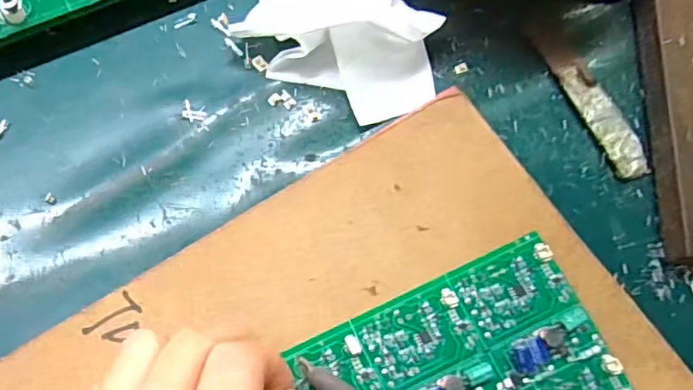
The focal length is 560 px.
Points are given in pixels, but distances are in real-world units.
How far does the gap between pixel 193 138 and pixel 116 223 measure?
0.056 metres

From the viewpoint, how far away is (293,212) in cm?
25.2

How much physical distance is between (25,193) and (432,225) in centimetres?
19.0

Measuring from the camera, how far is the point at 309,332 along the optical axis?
235 mm

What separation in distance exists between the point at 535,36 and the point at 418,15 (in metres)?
0.067

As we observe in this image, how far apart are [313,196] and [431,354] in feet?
0.277

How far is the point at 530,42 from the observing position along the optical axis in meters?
0.323

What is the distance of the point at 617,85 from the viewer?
327 millimetres

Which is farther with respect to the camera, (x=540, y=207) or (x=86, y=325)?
(x=540, y=207)

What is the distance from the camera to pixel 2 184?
24.1 centimetres

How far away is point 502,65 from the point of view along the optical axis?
1.035 feet

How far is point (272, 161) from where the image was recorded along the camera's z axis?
0.273 meters

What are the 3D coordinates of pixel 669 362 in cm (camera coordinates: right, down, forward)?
(13.3, 7.2, 26.3)

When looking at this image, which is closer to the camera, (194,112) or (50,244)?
(50,244)

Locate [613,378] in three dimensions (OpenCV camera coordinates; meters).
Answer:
(0.103, 0.074, 0.243)

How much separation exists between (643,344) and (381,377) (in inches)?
4.66

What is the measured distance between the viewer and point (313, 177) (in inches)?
10.22

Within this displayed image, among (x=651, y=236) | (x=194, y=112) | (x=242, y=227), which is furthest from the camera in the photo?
(x=651, y=236)

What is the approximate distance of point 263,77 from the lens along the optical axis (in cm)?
28.5

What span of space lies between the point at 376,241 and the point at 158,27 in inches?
6.14

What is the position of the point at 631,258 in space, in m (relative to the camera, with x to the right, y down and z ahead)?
(0.132, 0.032, 0.297)

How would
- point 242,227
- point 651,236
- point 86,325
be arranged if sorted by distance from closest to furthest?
point 86,325
point 242,227
point 651,236

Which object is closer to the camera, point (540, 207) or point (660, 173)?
point (540, 207)
